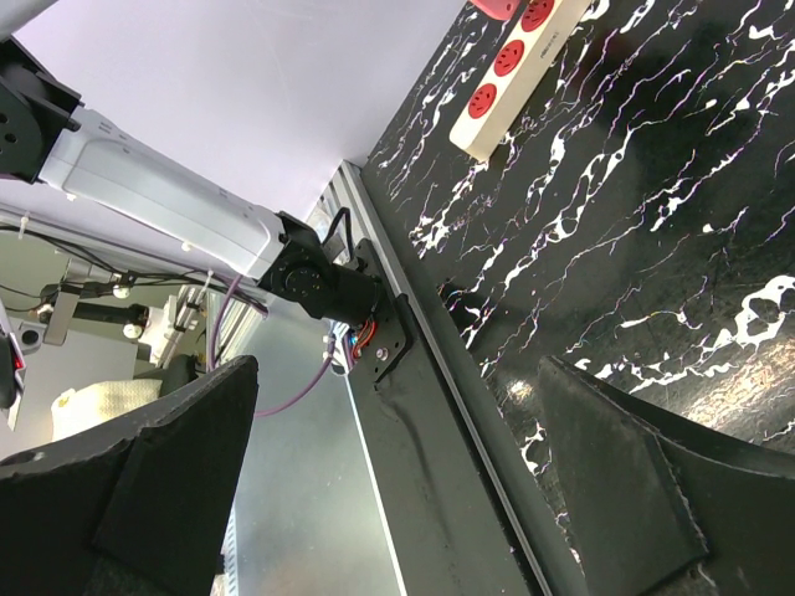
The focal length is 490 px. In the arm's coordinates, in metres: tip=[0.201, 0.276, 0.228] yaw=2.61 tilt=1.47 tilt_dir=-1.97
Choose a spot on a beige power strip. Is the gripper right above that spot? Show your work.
Beige power strip: at (539, 36)
Going straight down, the gripper lands at: (700, 461)
Gap right in the picture ~ -0.009 m
Gap up in the picture ~ 0.373 m
Picture right, in the arm's axes = (cos(yaw), sin(yaw)) = (cos(2.61), sin(2.61)) = (-0.862, 0.507)
Picture up, in the arm's axes = (-sin(yaw), cos(yaw)) = (-0.507, -0.862)
Move = gap right * picture right + gap up * picture up = -0.009 * (-0.862, 0.507) + 0.373 * (-0.507, -0.862) = (-0.181, -0.326) m
Goal = tip + move = (0.201, 0.276) + (-0.181, -0.326) = (0.020, -0.050) m
Distance to move = sqrt((-0.181)**2 + (-0.326)**2) = 0.373 m
Lined up (within 0.02 m)? 0.373 >= 0.02, so no
